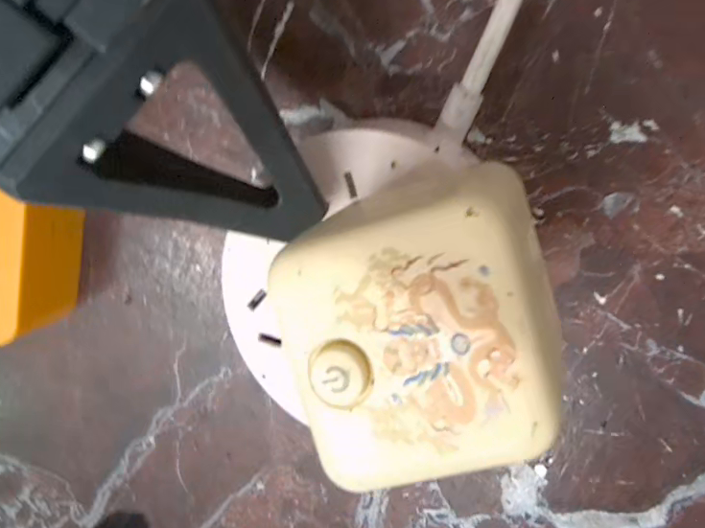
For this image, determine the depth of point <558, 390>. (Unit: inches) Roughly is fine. 6 in
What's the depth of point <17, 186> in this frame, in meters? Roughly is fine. 0.16 m
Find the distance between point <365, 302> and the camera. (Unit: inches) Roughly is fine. 6 in
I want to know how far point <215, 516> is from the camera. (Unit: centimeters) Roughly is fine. 30 cm
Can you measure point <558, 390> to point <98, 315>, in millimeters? 209 mm
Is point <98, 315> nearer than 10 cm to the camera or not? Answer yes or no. No
